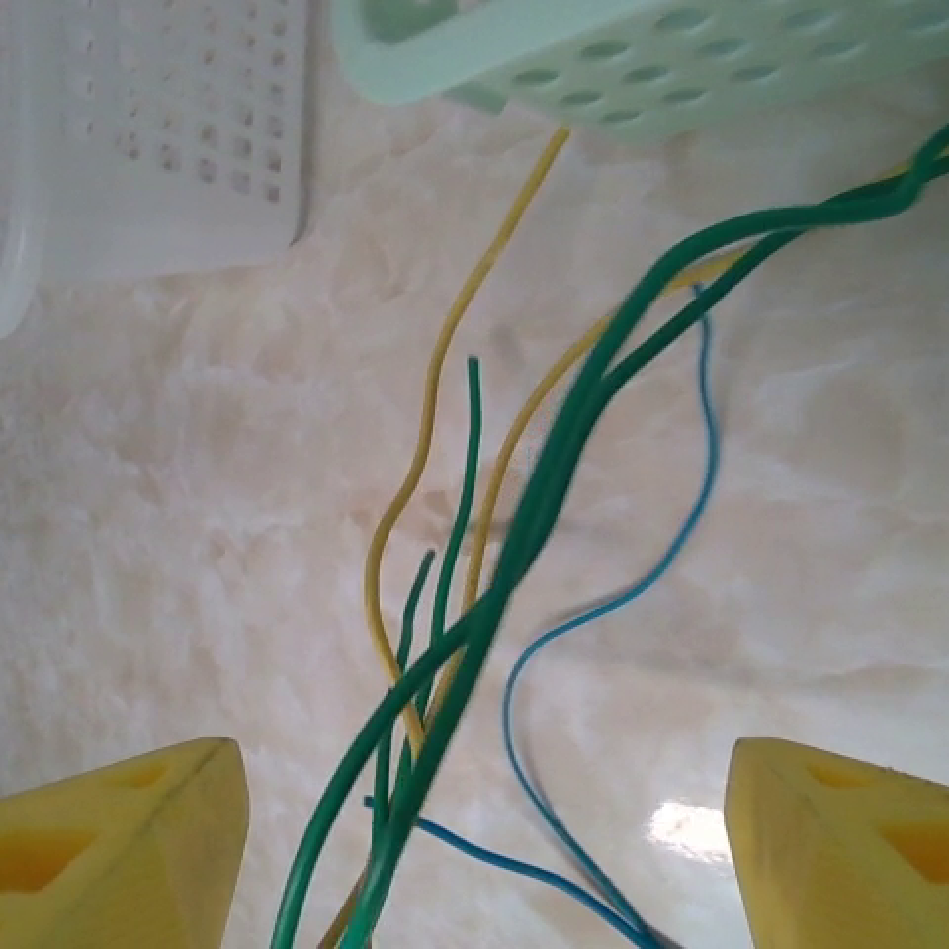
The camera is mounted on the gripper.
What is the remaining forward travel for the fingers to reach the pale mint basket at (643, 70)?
approximately 9.2 cm
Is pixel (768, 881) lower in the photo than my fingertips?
yep
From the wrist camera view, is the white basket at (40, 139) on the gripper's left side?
yep
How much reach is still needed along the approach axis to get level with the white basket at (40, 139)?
approximately 12.4 cm
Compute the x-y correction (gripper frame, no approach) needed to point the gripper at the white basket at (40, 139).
10.1 cm to the left and 6.7 cm up
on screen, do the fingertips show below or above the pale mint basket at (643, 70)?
below
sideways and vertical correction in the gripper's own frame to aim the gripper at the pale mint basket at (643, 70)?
2.9 cm to the right and 7.9 cm up
